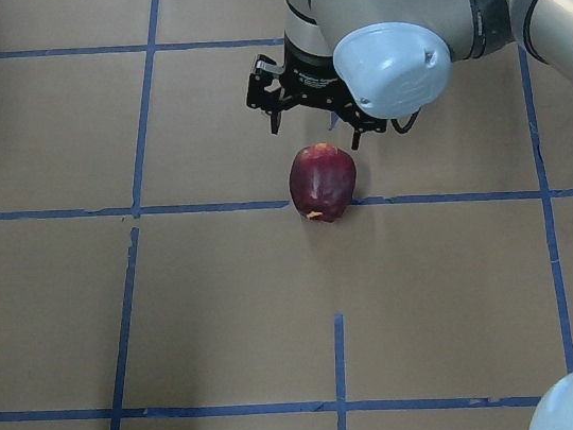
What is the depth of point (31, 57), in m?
0.995
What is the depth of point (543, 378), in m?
0.787
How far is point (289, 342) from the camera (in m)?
0.816
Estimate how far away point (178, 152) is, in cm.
92.6
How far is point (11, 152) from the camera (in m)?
0.942
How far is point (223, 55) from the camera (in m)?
0.985
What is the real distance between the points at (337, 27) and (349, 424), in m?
0.426
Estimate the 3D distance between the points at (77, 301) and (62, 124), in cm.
24.2
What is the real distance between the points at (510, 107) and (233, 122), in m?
0.349
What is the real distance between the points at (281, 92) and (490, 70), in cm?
31.3
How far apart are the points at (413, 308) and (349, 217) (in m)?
0.129
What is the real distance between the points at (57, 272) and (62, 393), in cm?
14.3
